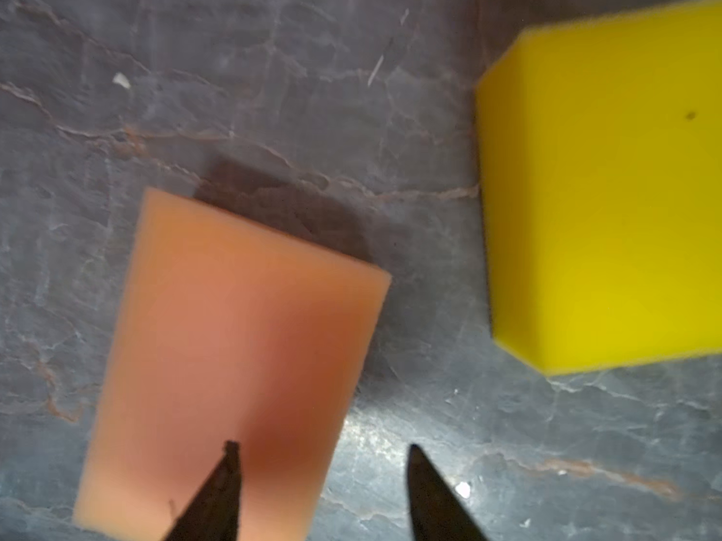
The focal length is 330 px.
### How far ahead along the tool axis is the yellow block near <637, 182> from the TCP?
About 0.022 m.

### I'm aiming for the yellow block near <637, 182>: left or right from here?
Right, judging by the image.

